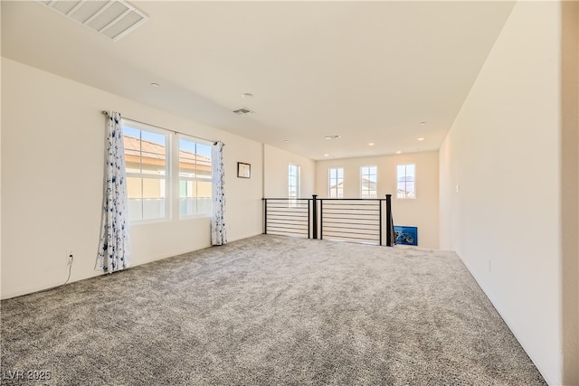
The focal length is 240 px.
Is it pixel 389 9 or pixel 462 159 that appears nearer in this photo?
pixel 389 9

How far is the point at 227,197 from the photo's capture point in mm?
5227

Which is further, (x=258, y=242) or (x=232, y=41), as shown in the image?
(x=258, y=242)

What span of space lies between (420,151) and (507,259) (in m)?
6.51

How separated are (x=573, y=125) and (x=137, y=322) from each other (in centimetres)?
316

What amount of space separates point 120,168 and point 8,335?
2.05 metres

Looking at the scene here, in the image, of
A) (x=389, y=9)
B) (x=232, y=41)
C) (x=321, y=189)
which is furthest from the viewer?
(x=321, y=189)

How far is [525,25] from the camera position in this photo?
1606mm

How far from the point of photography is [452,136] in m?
4.56

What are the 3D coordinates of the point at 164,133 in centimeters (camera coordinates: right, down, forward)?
(-209, -99, 402)

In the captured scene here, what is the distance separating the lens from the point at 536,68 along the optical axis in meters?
1.45

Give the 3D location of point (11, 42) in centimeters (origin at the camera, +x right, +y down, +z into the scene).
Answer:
(-251, -136, 218)

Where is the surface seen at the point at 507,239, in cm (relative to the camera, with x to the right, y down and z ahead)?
(168, 35, 185)

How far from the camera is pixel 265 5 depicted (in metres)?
1.73

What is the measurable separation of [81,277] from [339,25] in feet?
13.0

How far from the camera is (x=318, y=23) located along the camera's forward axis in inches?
74.7

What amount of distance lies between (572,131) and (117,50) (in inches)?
133

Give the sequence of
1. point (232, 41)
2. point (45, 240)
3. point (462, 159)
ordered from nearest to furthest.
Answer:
point (232, 41) < point (45, 240) < point (462, 159)

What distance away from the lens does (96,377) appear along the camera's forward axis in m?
1.41

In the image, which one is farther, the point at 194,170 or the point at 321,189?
the point at 321,189

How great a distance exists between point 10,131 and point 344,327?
12.2ft

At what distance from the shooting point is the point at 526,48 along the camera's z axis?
158 cm

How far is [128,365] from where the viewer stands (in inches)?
59.2
